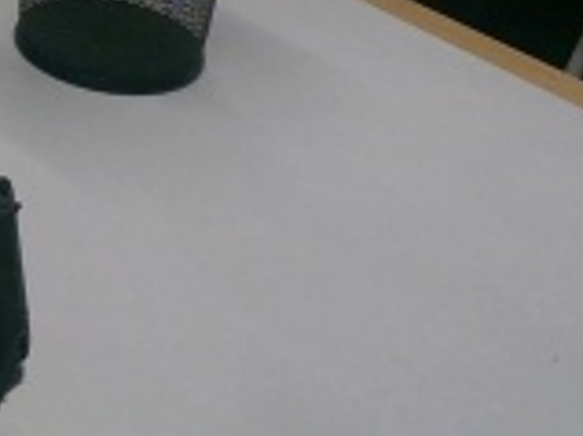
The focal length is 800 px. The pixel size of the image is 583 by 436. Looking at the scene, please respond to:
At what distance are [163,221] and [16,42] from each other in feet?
0.415

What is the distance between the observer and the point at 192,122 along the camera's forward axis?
32.5 cm

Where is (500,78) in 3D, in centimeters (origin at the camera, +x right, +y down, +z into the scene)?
(11.9, -8.0, 44.6)

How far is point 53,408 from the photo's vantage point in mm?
202

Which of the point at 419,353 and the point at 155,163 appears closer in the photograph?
the point at 419,353

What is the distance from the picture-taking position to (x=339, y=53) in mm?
418

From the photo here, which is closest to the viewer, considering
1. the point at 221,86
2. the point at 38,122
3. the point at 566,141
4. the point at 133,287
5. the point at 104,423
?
the point at 104,423

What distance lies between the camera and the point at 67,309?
0.751 ft

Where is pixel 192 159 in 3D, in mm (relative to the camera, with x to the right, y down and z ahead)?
(-37, -23, 304)

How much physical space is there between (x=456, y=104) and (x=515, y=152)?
0.044 metres

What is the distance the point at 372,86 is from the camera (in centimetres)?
39.4

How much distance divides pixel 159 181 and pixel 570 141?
222 mm

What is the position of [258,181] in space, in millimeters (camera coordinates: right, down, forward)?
(-12, -14, 303)

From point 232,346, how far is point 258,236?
5.3 cm

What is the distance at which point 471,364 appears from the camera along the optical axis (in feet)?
0.822

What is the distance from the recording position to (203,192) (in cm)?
28.8

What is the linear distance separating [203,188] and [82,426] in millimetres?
111

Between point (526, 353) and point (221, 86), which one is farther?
point (221, 86)

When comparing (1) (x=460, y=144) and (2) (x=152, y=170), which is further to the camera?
(1) (x=460, y=144)

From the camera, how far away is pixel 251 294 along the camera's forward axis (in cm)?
25.1

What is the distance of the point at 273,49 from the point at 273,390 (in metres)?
0.221

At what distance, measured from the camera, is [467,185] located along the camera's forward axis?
34.0 centimetres

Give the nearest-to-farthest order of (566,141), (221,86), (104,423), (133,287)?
(104,423)
(133,287)
(221,86)
(566,141)
